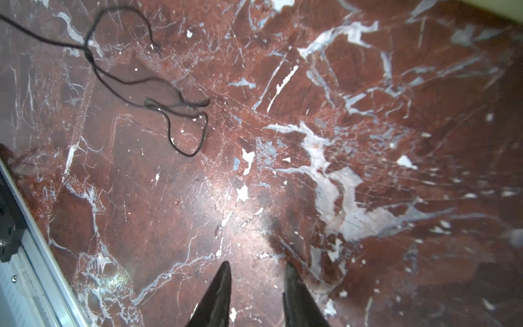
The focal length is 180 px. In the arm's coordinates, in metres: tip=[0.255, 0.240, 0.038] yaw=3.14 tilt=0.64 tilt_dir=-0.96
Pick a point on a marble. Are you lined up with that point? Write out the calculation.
Marble: at (355, 172)
Going straight down, the gripper lands at: (270, 248)
Gap right in the picture ~ 0.050 m
Gap up in the picture ~ 0.046 m
Picture right, in the arm's axes = (cos(yaw), sin(yaw)) = (cos(3.14), sin(3.14)) = (-1.000, 0.002)
Picture up, in the arm's axes = (-sin(yaw), cos(yaw)) = (-0.002, -1.000)
Move = gap right * picture right + gap up * picture up = 0.050 * (-1.000, 0.002) + 0.046 * (-0.002, -1.000) = (-0.050, -0.046) m
Goal = tip + move = (0.255, 0.240) + (-0.050, -0.046) = (0.205, 0.194) m
Distance to move = sqrt((-0.050)**2 + (-0.046)**2) = 0.068 m
Lined up (within 0.02 m)? 0.068 >= 0.02, so no
